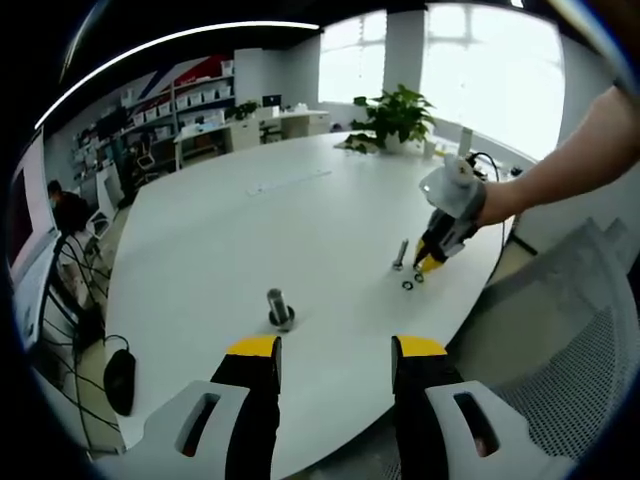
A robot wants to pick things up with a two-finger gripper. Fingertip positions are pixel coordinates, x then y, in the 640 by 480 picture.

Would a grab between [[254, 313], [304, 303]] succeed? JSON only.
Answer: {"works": true}

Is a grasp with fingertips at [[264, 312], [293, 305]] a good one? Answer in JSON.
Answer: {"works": true}

